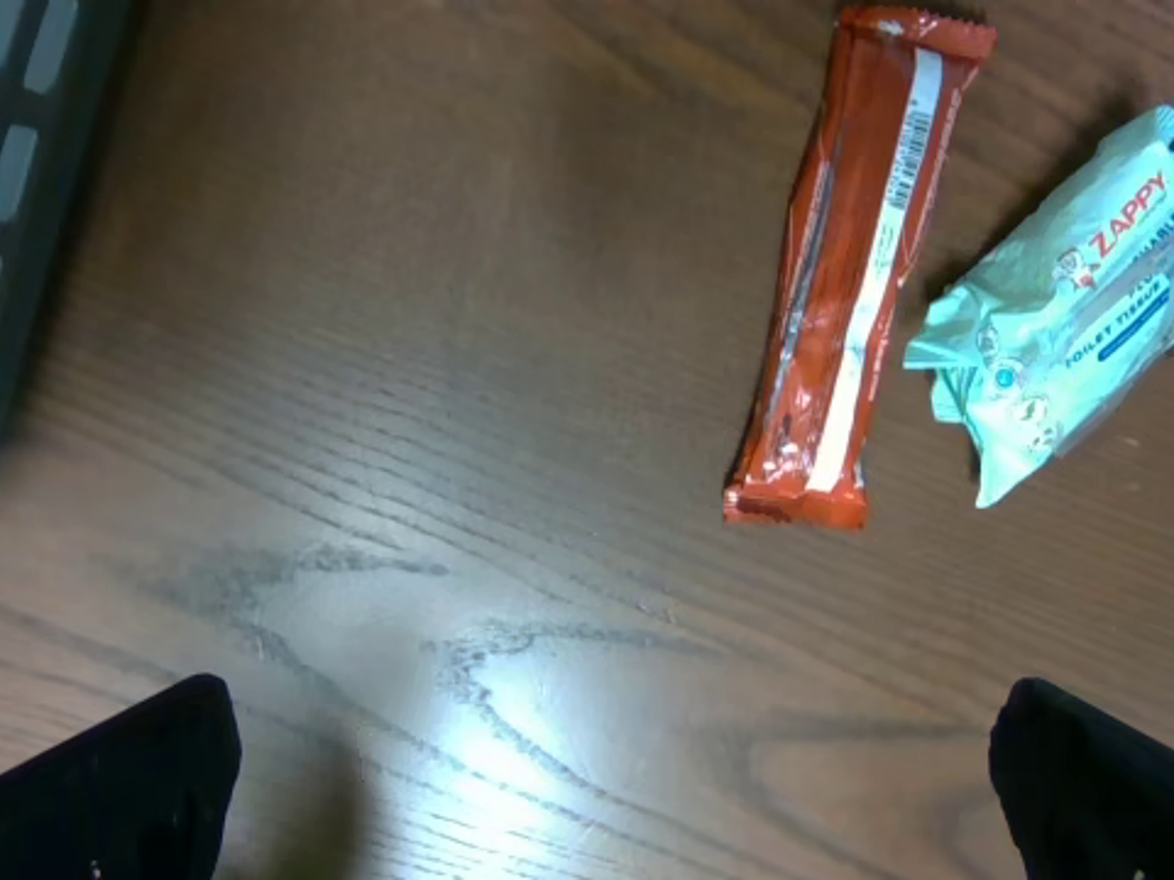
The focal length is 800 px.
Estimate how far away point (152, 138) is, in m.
0.258
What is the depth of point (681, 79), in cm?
26.6
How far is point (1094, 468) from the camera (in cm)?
30.1
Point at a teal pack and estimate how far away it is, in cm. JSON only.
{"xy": [1126, 257], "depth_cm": 24.4}
